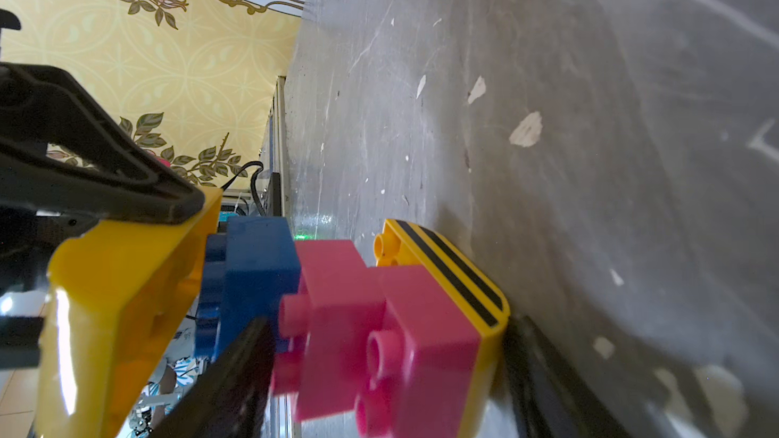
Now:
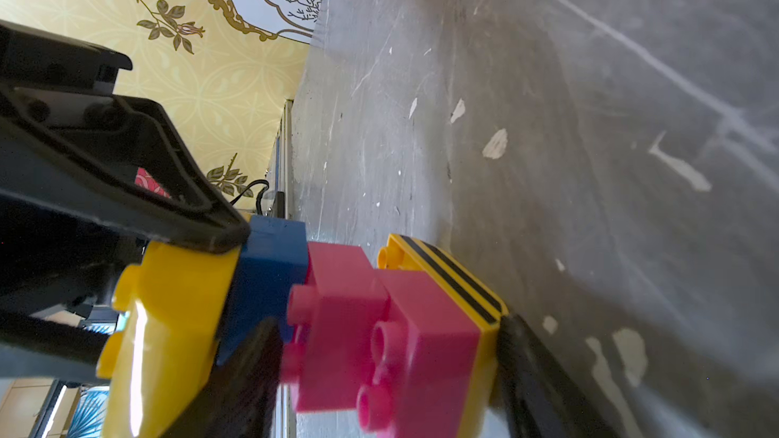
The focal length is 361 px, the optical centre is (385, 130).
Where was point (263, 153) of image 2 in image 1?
[256, 132]
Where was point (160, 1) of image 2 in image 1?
out of view
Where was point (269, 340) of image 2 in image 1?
on the gripper
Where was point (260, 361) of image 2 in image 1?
on the gripper
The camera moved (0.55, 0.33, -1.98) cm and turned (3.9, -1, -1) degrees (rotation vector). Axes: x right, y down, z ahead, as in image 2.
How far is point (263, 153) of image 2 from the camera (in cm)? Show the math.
Same point in image 1: (256, 132)
Lens distortion: small
Without the rotation = (256, 132) rotated by (-3.9, 1, 1) degrees = (263, 154)
Shift in y = 154 - 153 = 1 px, too small to triangulate
Estimated depth ≈ 77.2 cm
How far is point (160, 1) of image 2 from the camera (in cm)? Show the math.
Same point in image 1: out of view, so can't triangulate
Estimated depth ≈ 57.7 cm
